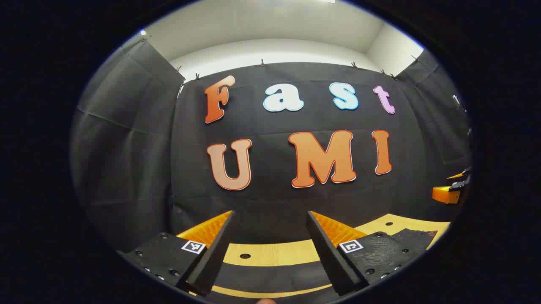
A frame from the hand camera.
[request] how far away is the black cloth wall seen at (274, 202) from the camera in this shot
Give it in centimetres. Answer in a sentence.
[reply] From the lens, the black cloth wall seen at (274, 202) is about 59.1 cm away.
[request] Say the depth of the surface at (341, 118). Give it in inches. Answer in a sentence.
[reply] The camera sees the surface at (341, 118) at a depth of 23.4 in.
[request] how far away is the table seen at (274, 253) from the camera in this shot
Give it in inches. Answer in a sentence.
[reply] The table seen at (274, 253) is at a depth of 18.4 in.
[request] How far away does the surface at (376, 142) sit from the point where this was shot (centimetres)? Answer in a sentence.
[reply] The surface at (376, 142) is at a depth of 55.5 cm.
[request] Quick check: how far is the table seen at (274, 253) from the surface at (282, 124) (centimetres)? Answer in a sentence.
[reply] The 3D distance between the table seen at (274, 253) and the surface at (282, 124) comes to 69.6 cm.
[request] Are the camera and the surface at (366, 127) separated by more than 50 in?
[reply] No
